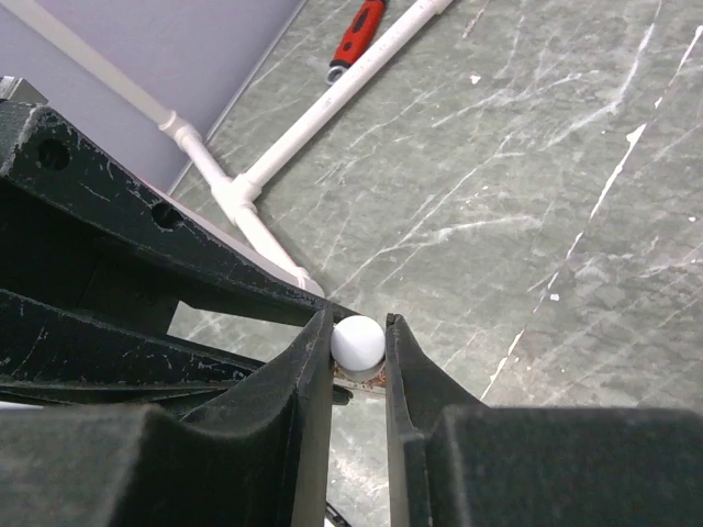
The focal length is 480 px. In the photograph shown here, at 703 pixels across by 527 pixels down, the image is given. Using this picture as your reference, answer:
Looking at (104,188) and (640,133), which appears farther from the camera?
(640,133)

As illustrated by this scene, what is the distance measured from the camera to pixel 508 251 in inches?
16.67

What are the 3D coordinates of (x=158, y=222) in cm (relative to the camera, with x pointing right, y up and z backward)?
(-5.6, 1.2, -14.3)

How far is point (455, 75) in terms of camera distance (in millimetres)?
524

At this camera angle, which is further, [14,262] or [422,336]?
[422,336]

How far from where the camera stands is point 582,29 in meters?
0.469

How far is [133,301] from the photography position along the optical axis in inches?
6.48

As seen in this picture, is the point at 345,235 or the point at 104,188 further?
the point at 345,235

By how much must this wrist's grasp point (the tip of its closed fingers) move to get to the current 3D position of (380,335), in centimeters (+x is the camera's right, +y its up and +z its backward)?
(0.5, -0.2, 1.9)

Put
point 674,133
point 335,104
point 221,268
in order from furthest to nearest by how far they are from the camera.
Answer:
point 335,104 → point 674,133 → point 221,268

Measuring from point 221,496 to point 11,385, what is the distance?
91 millimetres

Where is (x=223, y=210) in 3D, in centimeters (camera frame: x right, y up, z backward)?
(-16.3, 6.8, -61.8)

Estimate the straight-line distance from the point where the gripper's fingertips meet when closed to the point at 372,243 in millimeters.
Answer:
348

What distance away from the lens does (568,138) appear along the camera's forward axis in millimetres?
434

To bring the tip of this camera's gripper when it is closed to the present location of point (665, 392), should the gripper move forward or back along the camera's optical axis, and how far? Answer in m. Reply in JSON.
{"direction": "forward", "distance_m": 0.181}

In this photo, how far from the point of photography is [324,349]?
11.8 centimetres

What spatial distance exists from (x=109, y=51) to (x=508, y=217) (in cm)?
52.1

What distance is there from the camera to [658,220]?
0.373 meters

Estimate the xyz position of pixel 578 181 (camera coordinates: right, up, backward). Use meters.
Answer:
(0.204, 0.074, -0.416)

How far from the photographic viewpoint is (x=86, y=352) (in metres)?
0.125

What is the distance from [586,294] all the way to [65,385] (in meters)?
0.368

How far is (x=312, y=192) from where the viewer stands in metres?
0.561

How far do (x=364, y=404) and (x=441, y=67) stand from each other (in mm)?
378

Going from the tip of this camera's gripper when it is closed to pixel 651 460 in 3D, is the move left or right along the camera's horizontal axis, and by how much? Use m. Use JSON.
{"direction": "right", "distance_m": 0.017}

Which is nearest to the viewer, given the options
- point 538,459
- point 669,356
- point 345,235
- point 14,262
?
point 538,459

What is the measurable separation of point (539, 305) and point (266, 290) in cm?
30.4

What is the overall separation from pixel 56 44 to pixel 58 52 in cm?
1.4
